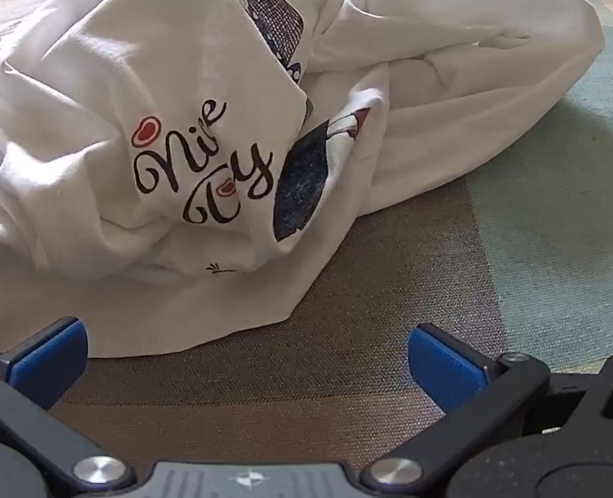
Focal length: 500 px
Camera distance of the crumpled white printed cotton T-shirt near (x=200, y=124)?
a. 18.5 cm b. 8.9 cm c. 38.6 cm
a
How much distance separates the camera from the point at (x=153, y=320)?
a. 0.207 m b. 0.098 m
a
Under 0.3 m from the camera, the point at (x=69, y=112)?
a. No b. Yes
b
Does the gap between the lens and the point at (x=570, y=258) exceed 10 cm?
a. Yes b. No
a
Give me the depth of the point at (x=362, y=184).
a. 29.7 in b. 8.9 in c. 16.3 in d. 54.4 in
b
